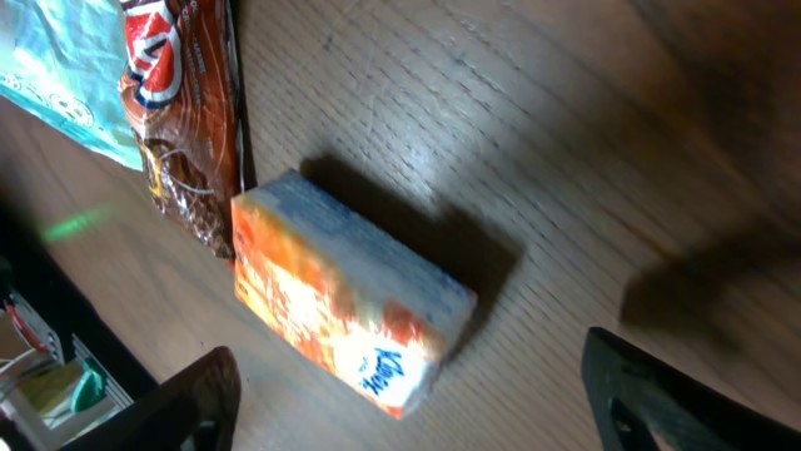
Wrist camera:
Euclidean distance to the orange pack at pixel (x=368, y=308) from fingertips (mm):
20
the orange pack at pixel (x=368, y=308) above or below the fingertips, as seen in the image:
above
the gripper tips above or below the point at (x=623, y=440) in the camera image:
above
